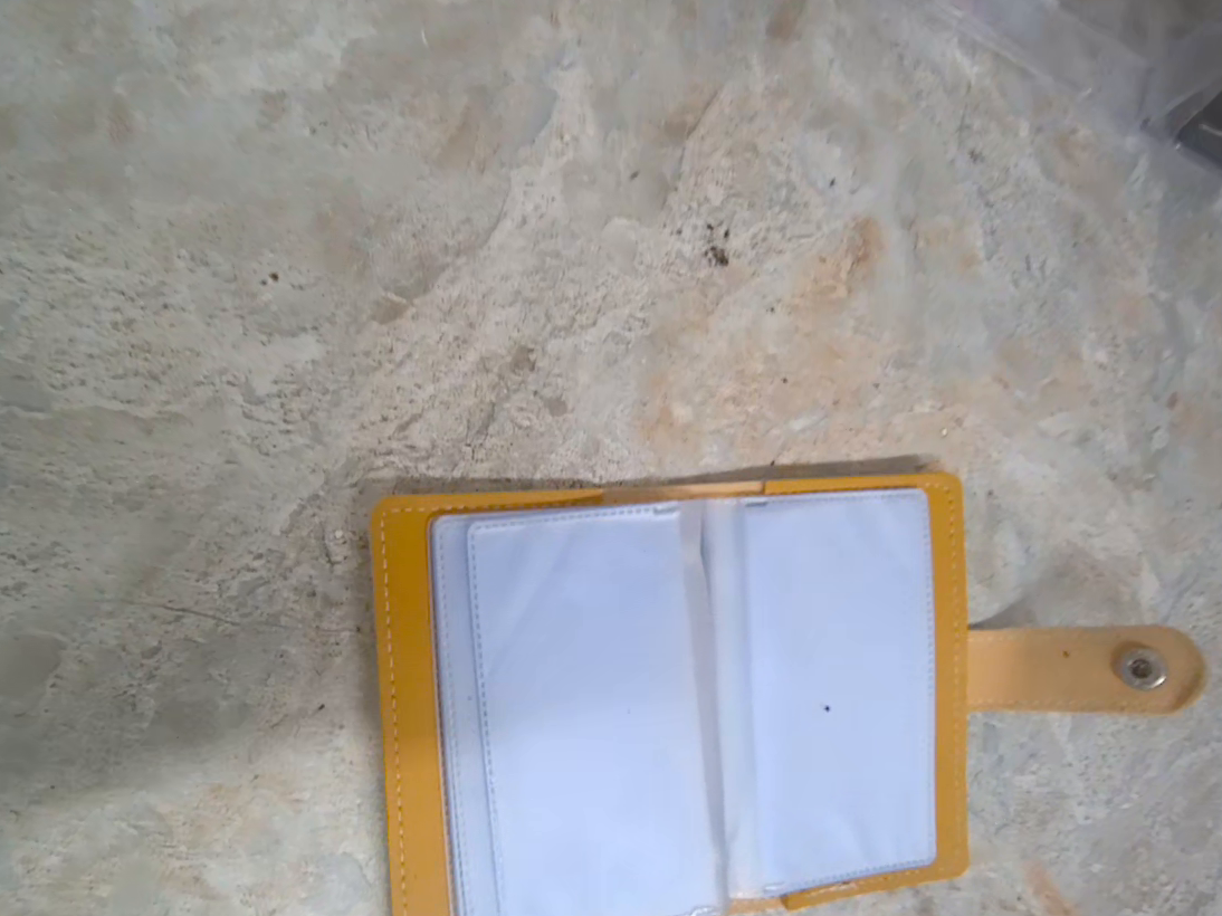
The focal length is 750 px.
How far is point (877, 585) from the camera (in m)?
0.20
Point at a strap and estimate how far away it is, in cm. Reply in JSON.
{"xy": [1126, 668], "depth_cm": 18.8}
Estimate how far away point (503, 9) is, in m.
0.18
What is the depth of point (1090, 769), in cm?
21.9
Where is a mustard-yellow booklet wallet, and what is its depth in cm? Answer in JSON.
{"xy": [679, 692], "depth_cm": 18.6}
